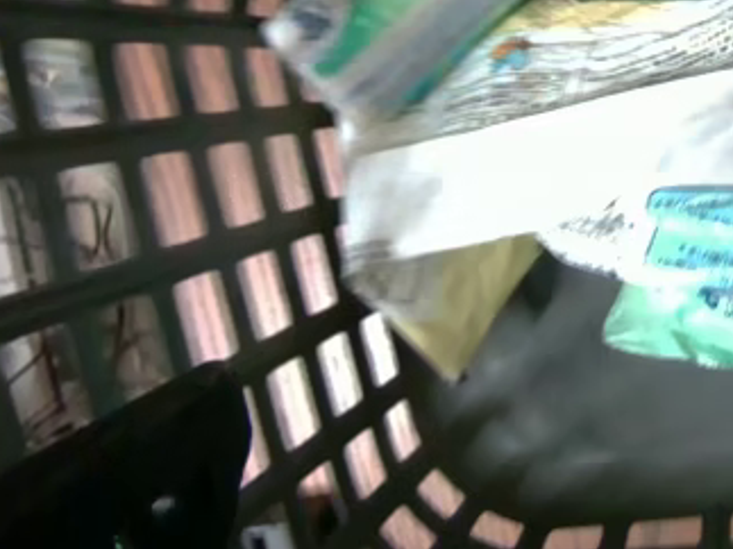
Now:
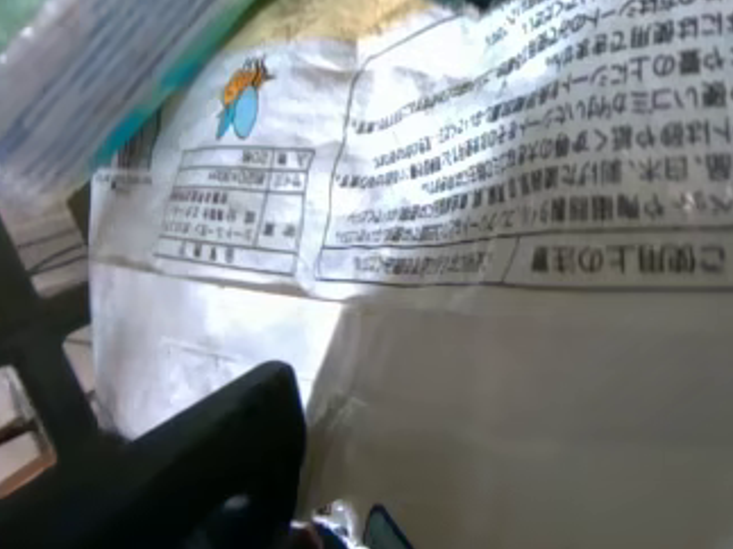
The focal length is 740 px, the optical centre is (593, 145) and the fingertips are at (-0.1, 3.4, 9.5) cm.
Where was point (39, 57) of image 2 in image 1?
[407, 31]
